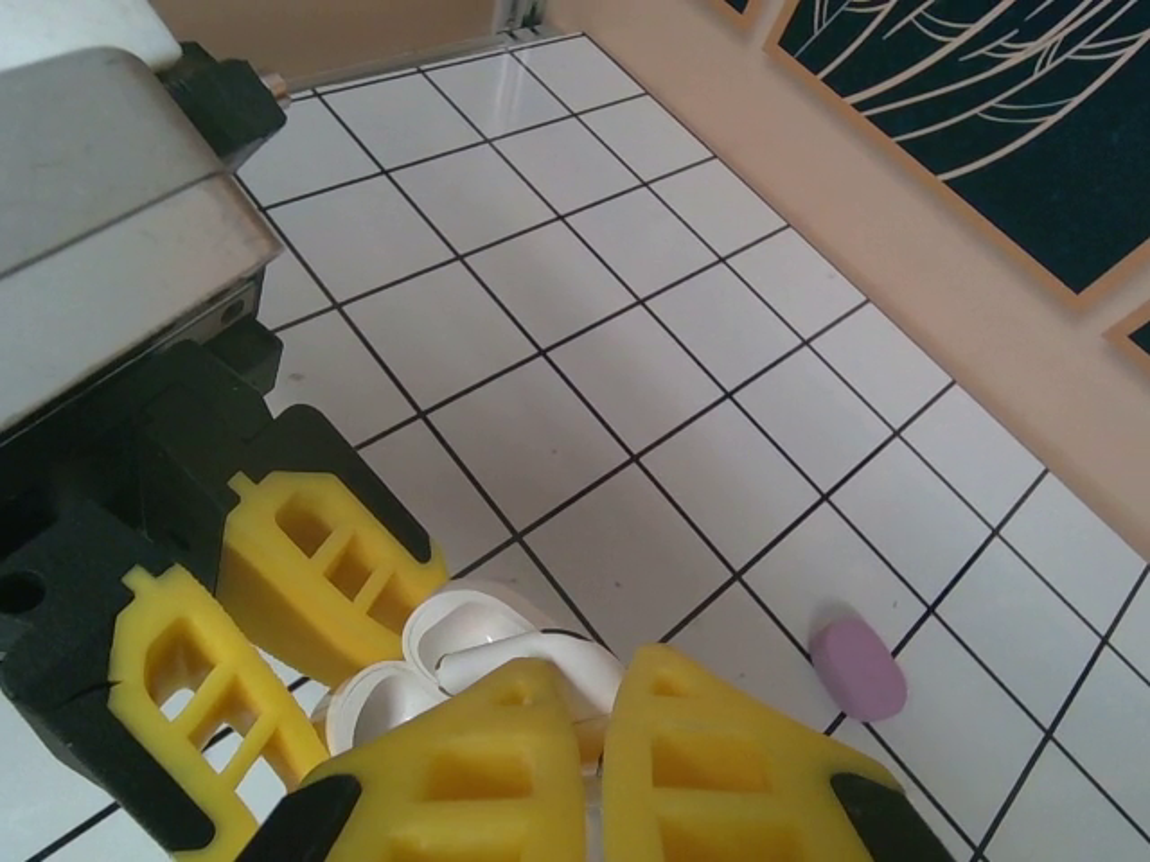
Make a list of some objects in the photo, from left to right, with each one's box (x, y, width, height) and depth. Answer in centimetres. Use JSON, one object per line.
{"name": "white cup", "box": [311, 661, 136, 95], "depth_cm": 12.4}
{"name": "white cup", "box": [402, 580, 153, 101], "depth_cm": 12.3}
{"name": "framed picture", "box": [767, 0, 383, 307], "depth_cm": 48.1}
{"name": "purple sponge", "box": [810, 618, 97, 104], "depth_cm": 41.1}
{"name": "framed picture", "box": [1107, 303, 43, 72], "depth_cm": 49.5}

